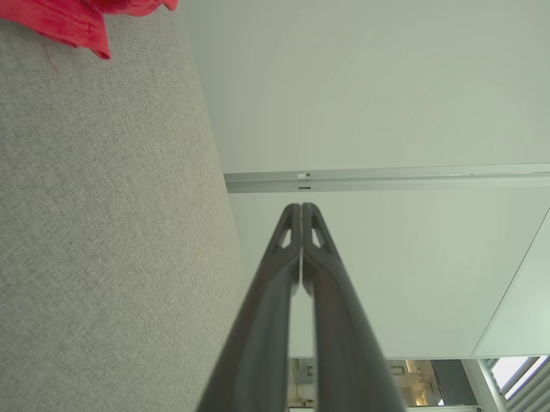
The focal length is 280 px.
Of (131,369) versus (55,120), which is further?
(131,369)

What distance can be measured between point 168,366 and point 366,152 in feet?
2.081

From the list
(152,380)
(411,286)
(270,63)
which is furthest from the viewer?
(411,286)

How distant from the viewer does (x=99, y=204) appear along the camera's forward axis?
19.6 centimetres

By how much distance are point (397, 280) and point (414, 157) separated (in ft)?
1.518

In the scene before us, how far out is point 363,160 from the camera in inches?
28.81

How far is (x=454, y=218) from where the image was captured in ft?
2.631

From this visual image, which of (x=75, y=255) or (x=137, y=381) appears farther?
(x=137, y=381)

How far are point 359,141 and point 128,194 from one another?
1.984 feet

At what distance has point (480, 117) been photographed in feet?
2.048

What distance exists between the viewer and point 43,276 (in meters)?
0.158

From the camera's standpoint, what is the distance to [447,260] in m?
0.892

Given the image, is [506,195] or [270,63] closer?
[270,63]

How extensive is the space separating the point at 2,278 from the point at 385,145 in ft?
2.385

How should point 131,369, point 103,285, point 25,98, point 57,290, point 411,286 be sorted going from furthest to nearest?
point 411,286 > point 131,369 > point 103,285 > point 57,290 > point 25,98

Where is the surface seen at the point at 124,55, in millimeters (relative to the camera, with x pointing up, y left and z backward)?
(119, 119, -218)

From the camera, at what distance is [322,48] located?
0.586 metres

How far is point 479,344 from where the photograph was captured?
112.1cm

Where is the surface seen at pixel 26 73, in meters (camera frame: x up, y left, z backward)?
(0.070, 0.131, -0.145)

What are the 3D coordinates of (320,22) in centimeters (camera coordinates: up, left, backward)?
(38.4, -9.5, -55.8)

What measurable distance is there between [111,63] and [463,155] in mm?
780

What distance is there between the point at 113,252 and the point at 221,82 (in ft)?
1.810

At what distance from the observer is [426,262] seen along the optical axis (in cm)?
90.2
